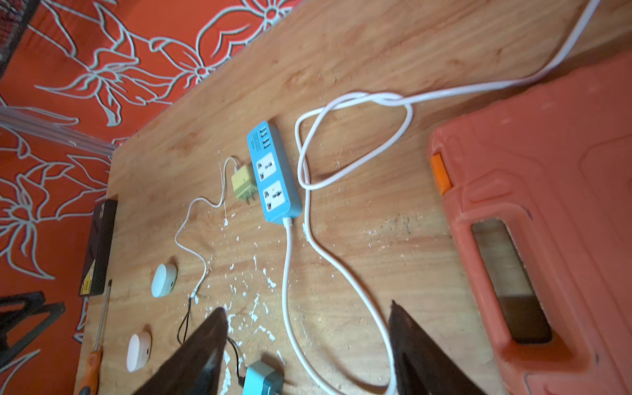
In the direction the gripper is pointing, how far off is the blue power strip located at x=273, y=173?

25.2 cm

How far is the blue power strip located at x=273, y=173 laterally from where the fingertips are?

left 5.7 cm

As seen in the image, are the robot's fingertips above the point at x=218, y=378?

yes

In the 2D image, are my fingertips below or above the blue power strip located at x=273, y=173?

below

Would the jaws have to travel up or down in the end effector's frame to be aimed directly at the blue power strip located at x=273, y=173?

down

